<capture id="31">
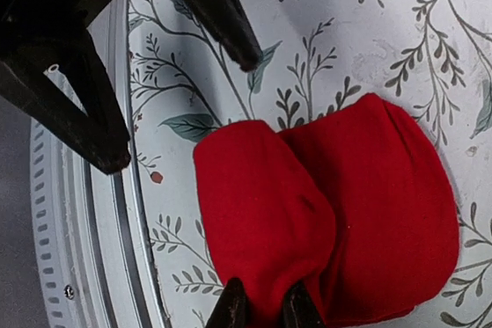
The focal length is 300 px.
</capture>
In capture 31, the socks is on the right.
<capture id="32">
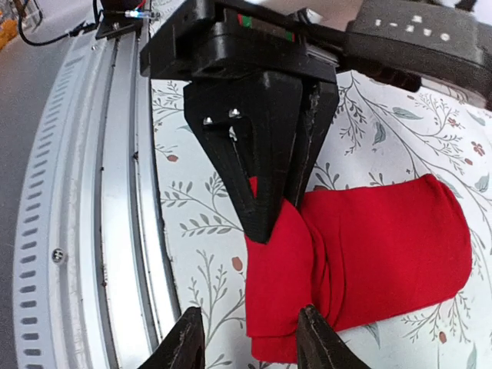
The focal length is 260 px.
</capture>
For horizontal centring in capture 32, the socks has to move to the left.
